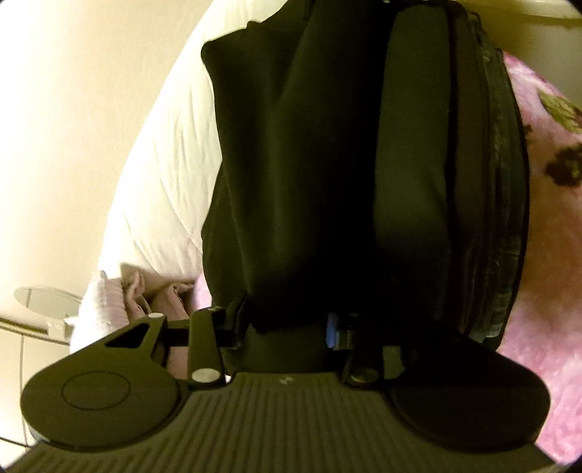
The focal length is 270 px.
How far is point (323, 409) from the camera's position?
4.8 centimetres

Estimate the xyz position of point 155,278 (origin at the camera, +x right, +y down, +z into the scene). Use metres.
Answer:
(-0.302, 0.098, 0.558)

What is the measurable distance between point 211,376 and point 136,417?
2.3cm

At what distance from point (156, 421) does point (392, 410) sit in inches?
1.94

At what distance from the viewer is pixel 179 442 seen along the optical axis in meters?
0.037

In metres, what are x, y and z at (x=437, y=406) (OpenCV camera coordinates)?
(0.032, 0.037, 0.043)

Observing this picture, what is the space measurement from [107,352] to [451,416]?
0.291 ft

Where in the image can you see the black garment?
[309, 163]

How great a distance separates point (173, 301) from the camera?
56.8cm

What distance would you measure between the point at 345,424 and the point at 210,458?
0.027 meters

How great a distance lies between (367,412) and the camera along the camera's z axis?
0.151ft

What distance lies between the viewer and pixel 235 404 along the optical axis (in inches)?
1.95

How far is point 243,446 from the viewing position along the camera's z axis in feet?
0.127

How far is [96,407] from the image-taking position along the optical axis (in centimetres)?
4.0

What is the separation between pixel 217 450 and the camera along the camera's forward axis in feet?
0.122
